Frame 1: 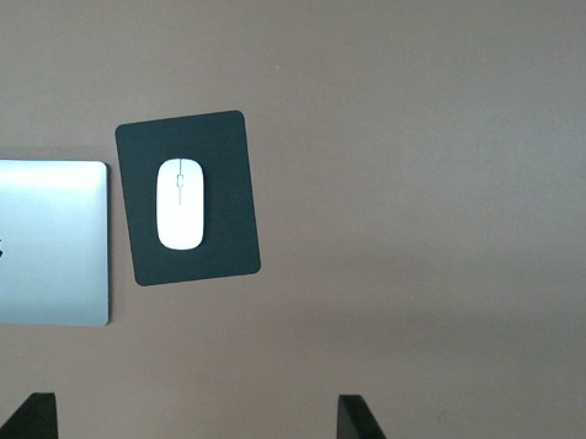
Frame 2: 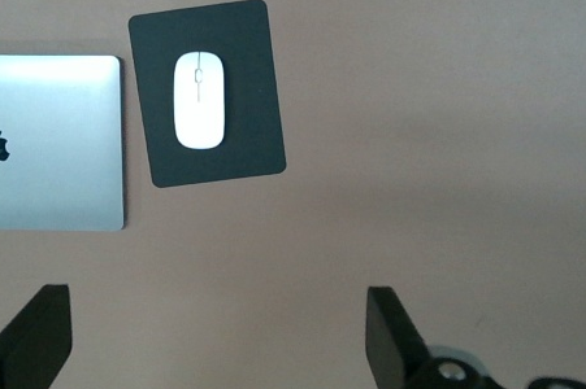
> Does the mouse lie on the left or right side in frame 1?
Left
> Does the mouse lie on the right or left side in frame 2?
Left
